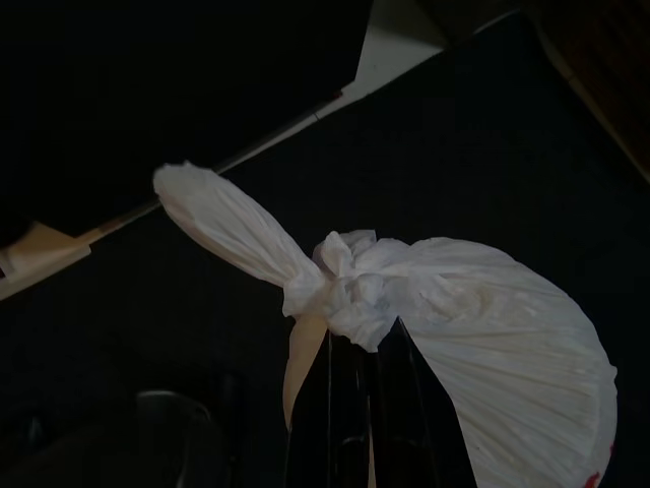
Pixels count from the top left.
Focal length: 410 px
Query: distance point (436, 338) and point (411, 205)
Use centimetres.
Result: 53.6cm
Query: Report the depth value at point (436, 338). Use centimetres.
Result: 12.7cm
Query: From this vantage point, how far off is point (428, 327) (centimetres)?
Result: 12.7cm
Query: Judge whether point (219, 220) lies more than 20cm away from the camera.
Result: No
